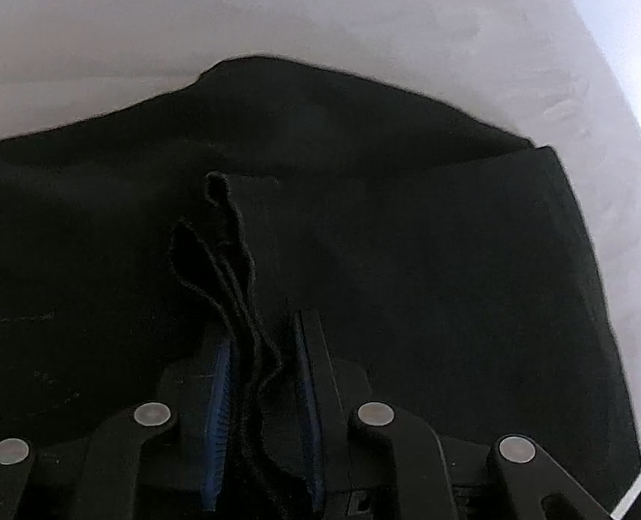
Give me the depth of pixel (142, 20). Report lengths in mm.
roughly 208 mm
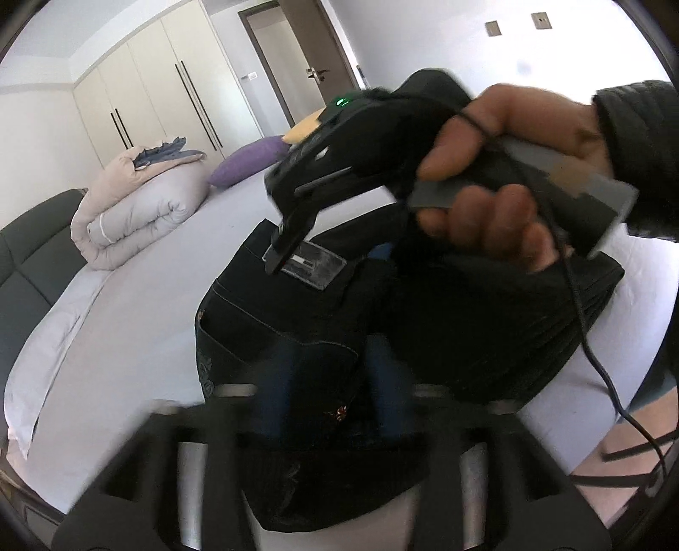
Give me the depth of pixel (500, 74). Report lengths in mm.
roughly 942 mm
